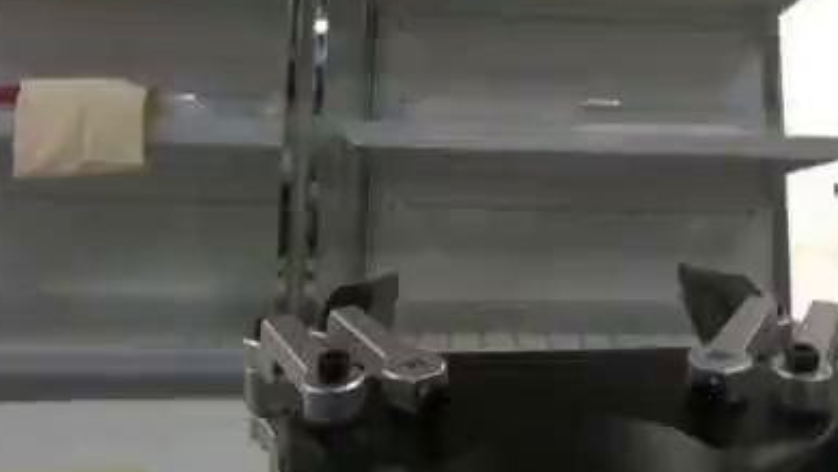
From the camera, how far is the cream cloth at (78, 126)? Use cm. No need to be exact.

112cm

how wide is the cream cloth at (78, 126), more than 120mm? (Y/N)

Y

